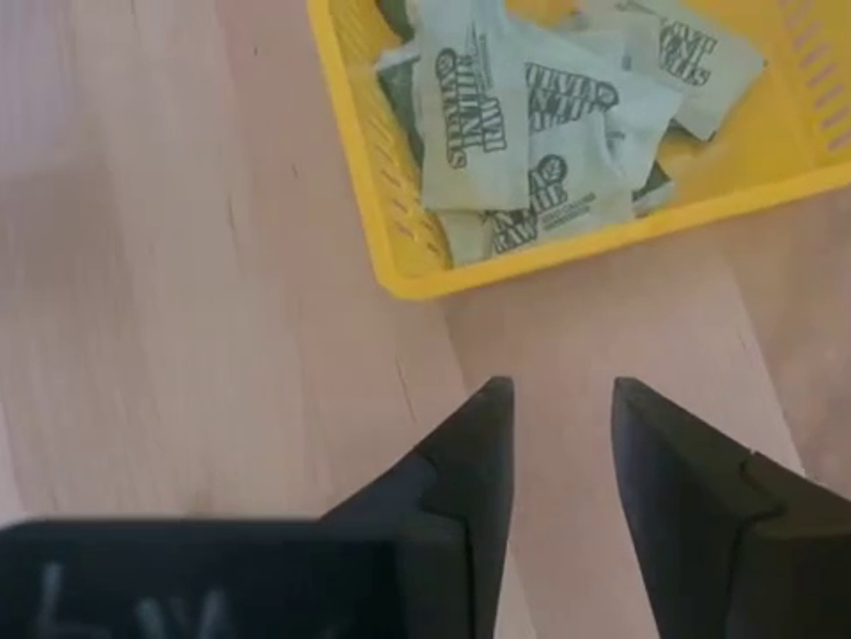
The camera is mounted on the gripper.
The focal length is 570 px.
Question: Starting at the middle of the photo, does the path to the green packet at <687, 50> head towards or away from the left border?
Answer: Away from.

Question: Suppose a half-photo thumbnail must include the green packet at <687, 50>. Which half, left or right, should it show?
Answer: Right.

